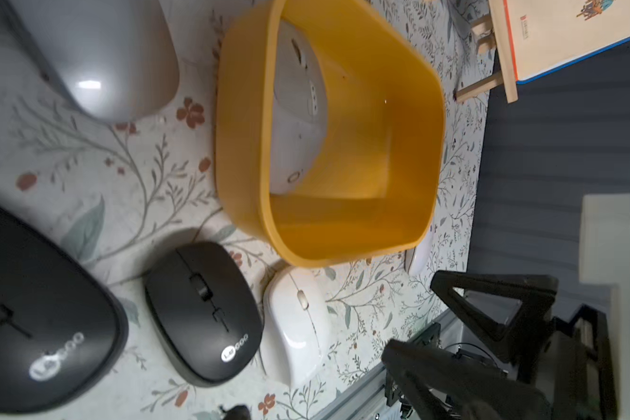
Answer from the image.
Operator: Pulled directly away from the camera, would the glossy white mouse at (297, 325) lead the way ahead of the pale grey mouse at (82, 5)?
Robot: yes
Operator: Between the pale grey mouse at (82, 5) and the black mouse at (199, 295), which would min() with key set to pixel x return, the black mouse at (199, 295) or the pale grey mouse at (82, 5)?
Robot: the pale grey mouse
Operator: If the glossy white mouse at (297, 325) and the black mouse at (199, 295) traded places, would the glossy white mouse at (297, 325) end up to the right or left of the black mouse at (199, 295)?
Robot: left
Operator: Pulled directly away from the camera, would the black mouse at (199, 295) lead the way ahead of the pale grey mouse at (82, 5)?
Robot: yes
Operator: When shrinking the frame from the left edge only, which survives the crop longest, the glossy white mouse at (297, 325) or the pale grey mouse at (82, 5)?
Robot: the glossy white mouse
